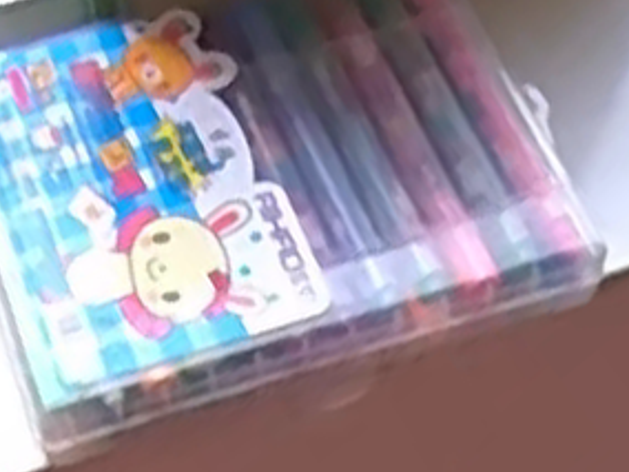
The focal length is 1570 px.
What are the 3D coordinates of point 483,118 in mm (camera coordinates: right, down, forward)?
(49, -34, 468)

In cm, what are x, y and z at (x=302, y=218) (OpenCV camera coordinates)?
(-0.3, -0.5, 44.1)

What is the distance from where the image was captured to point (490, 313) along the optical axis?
0.441 m

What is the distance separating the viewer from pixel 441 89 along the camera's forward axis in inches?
18.57

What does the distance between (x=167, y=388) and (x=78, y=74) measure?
10.7 centimetres

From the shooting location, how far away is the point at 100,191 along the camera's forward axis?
44.1 centimetres

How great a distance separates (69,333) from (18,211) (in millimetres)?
45

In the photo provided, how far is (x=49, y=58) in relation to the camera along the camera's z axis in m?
0.467

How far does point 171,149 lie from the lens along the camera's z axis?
450 millimetres

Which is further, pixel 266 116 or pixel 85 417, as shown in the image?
pixel 266 116

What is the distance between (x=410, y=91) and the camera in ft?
1.540

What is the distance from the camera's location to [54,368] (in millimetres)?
405

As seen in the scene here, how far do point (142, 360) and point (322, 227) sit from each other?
66 millimetres

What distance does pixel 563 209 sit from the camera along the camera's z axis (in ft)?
1.459

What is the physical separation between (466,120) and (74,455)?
151 mm

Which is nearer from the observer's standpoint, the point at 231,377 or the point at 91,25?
the point at 231,377

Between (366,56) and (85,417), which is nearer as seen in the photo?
(85,417)

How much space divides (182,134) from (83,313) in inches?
2.61

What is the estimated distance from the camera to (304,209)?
44.4 cm

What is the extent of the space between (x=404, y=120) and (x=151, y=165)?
0.247 feet

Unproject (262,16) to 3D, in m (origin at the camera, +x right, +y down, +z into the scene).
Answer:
(-0.016, -0.069, 0.496)
